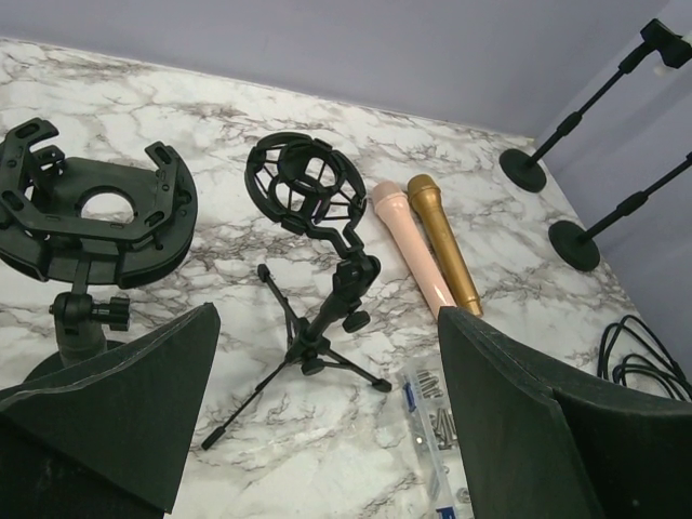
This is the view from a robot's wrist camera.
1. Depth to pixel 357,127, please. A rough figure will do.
Approx. 721mm.
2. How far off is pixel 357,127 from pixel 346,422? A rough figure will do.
Approx. 490mm.
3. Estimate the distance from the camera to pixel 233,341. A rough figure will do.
Approx. 429mm.
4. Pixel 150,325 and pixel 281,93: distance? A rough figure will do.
Approx. 447mm.
